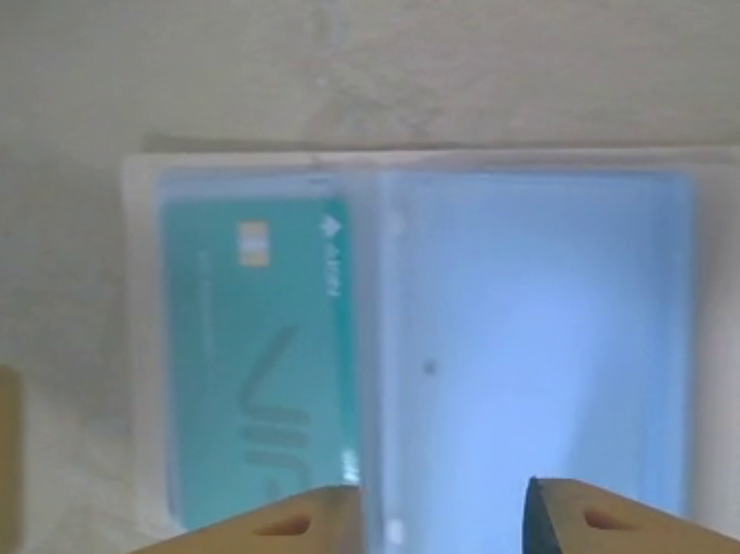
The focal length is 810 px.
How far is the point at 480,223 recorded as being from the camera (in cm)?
17.0

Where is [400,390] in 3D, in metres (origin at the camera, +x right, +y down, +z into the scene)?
(0.007, 0.026, 0.185)

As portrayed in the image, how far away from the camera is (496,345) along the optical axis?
17.1 centimetres

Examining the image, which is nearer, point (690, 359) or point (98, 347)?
point (690, 359)

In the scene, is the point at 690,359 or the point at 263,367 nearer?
the point at 690,359

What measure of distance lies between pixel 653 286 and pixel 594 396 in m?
0.026

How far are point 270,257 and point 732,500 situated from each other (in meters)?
0.116

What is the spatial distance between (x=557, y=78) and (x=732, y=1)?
37mm

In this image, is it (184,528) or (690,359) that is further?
(184,528)

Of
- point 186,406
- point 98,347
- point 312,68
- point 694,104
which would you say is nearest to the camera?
point 694,104

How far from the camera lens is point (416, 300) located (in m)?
0.180

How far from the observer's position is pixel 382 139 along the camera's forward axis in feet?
0.607

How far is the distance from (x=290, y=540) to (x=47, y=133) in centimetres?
20.0

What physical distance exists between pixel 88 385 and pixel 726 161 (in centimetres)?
18.9

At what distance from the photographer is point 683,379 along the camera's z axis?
0.497 ft

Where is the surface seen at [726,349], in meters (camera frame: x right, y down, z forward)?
(0.068, 0.014, 0.149)

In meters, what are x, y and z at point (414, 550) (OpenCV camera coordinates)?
(0.011, 0.063, 0.189)

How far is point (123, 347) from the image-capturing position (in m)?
0.238

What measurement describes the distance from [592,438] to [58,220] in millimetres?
169

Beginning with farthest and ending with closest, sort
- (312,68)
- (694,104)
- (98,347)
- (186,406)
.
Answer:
(98,347) > (186,406) > (312,68) > (694,104)

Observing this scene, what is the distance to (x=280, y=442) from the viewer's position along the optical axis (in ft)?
0.671

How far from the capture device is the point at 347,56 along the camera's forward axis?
18.7cm

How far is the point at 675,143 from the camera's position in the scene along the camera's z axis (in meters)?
0.151
